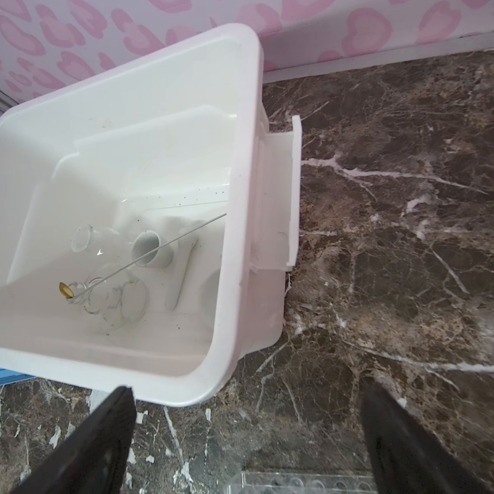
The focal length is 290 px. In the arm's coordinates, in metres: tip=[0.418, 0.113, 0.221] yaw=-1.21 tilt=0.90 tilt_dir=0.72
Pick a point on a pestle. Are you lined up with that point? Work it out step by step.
Pestle: at (182, 273)
Spot straight below the gripper: (332, 369)
Offset right in the picture ≈ -0.172 m
Offset up in the picture ≈ 0.102 m
Picture right, in the arm's axes = (cos(yaw), sin(yaw)) = (cos(-1.21), sin(-1.21)) = (0.353, -0.936)
Picture up, in the arm's axes = (-sin(yaw), cos(yaw)) = (0.936, 0.353)
Move = offset right × picture right + offset up × picture up = -0.172 × (0.353, -0.936) + 0.102 × (0.936, 0.353) = (0.035, 0.197) m
Target = tip + move = (0.418, 0.113) + (0.035, 0.197) = (0.453, 0.310) m
Distance to move = √(0.035² + 0.197²) = 0.200 m
Lined up (within 0.02 m)? 0.200 ≥ 0.02, so no
